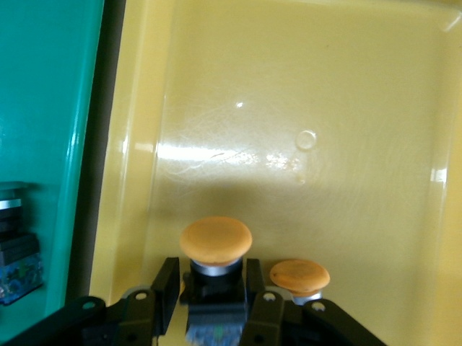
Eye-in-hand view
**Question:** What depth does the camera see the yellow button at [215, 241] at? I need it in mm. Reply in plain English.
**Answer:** The yellow button at [215, 241] appears at a camera distance of 151 mm.

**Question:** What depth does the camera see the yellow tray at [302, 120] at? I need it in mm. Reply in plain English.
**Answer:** The yellow tray at [302, 120] appears at a camera distance of 206 mm.

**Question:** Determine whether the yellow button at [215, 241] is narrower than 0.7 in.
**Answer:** no

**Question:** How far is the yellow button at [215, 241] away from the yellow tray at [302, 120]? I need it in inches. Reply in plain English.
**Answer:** Measured point to point, the yellow button at [215, 241] and the yellow tray at [302, 120] are 4 in apart.

